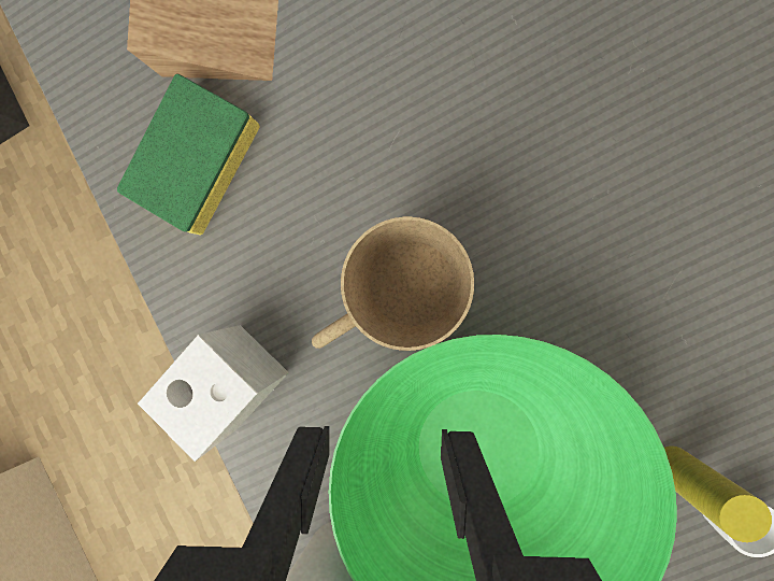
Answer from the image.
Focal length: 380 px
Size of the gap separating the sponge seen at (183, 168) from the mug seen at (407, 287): 13.9 centimetres
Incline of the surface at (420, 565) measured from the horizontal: 54 degrees
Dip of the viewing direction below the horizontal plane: 84 degrees
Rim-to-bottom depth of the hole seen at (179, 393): 2.4 centimetres
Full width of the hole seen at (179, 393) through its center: 2.0 centimetres
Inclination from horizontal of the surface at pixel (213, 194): 89 degrees
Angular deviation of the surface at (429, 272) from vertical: 90 degrees
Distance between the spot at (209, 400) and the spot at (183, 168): 18.3 centimetres
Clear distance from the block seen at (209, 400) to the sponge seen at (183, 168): 8.5 centimetres
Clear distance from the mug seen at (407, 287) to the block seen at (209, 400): 4.9 centimetres
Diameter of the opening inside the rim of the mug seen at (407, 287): 7.7 centimetres
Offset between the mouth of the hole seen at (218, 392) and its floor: 0.4 centimetres
